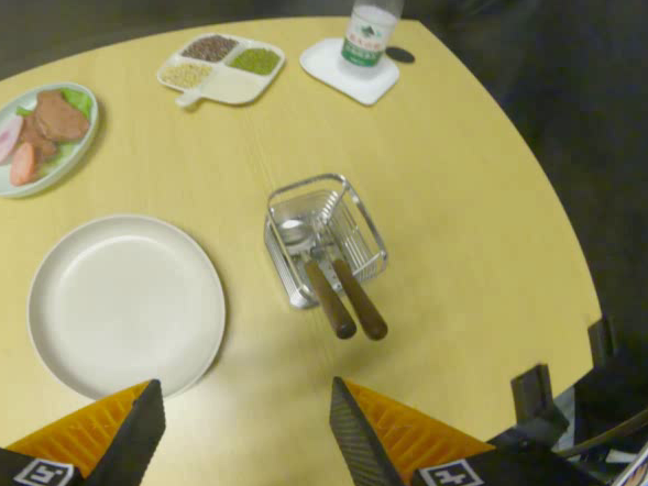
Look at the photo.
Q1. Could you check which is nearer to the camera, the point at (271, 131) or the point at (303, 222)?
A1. Looks like the point at (303, 222).

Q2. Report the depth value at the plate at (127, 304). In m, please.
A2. Roughly 0.315 m from the viewpoint.

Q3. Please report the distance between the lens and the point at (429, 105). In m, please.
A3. Close to 0.522 m.

